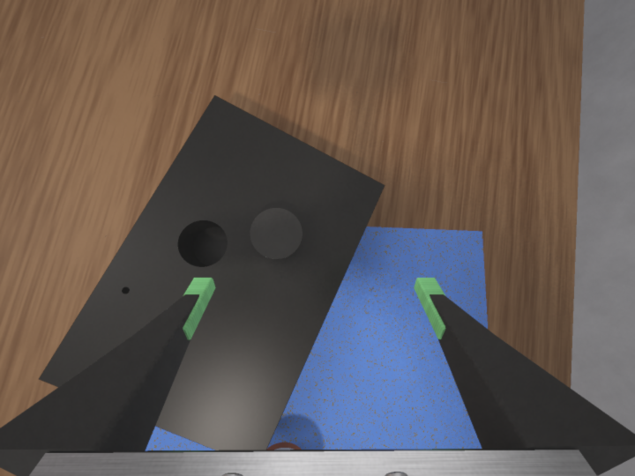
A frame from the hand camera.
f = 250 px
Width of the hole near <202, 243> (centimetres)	3.0
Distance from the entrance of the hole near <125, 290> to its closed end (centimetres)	0.4
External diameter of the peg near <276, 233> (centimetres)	3.2
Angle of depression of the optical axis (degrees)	80
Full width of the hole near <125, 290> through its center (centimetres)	0.4
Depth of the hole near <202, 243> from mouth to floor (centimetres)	2.9
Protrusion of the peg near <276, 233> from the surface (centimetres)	1.0
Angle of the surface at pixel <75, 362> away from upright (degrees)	90
